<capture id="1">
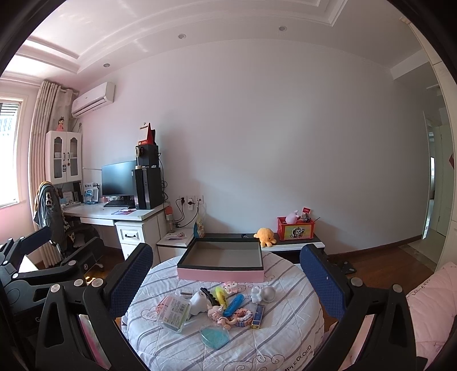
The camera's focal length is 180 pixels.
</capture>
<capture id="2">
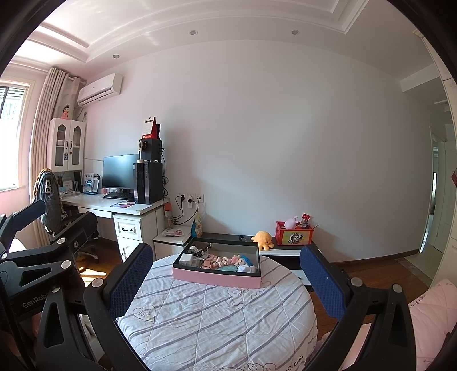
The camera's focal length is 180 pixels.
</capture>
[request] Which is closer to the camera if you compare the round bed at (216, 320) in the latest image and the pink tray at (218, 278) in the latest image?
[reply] The round bed is nearer.
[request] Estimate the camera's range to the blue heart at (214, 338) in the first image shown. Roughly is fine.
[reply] Around 0.3 m.
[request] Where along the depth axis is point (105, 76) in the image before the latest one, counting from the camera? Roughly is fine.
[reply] About 1.6 m from the camera.
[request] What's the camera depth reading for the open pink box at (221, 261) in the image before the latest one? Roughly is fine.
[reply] It's 0.6 m away.
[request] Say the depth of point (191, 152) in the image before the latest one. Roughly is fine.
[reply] Around 1.7 m.
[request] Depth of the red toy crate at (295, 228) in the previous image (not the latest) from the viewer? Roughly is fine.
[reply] Looks like 1.4 m.
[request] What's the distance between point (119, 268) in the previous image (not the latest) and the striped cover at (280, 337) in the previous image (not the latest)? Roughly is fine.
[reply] My estimate is 0.4 m.
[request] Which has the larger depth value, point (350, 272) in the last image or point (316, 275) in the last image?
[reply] It's point (350, 272) in the last image.
